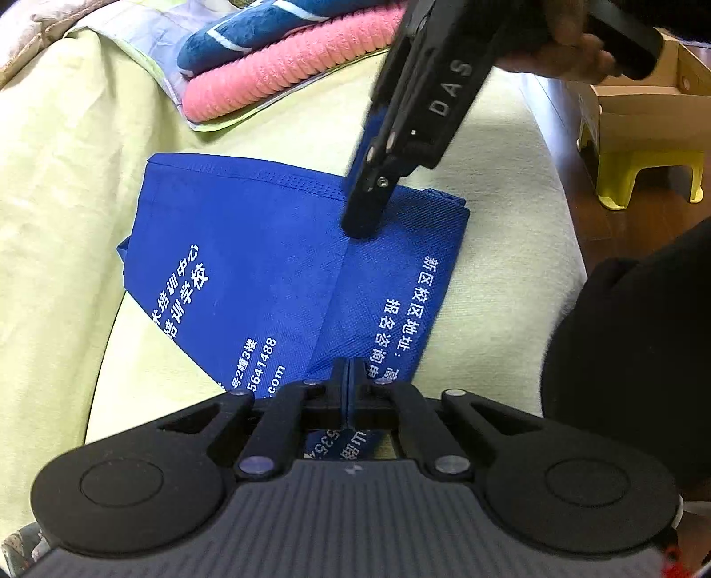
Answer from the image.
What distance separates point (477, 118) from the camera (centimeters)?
25.3 cm.
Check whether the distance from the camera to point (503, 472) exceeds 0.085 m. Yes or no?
No.
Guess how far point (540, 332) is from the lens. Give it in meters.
0.155 m.
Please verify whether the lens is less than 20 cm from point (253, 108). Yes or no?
No.
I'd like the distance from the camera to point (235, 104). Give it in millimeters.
517 mm.
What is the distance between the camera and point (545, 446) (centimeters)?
5.6 cm.
